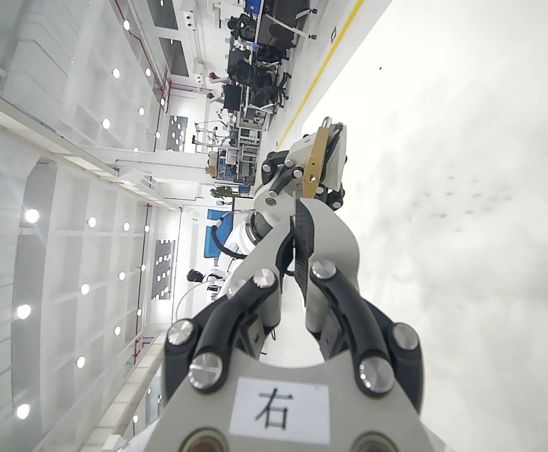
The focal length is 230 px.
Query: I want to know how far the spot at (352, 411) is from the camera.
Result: The spot at (352, 411) sits about 6.9 cm away.
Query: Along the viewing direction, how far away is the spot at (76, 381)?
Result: It's roughly 503.6 cm from the lens.
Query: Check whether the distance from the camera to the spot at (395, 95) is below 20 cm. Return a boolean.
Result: false
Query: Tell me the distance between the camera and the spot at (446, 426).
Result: Roughly 24.5 cm from the viewpoint.
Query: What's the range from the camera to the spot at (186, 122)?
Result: Roughly 647.6 cm.
